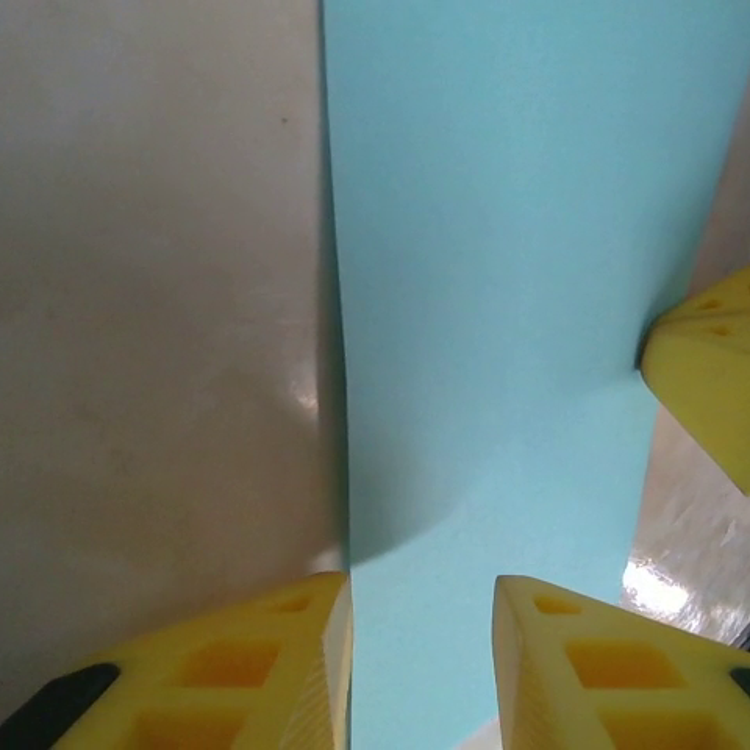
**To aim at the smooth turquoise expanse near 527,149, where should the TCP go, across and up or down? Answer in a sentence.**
Lining the jaws up with the smooth turquoise expanse near 527,149 requires a translation of 0.016 m right and 0.062 m up.

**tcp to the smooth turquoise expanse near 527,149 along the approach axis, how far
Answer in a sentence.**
For the fingertips to be even with the smooth turquoise expanse near 527,149, the arm must advance 0.033 m.

